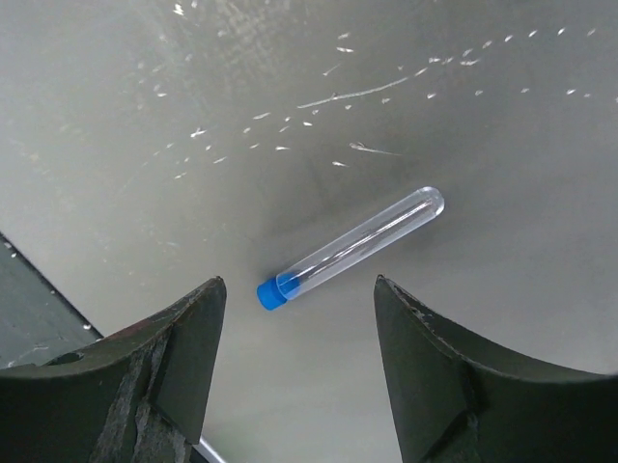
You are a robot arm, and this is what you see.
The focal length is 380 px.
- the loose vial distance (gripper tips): 30 millimetres
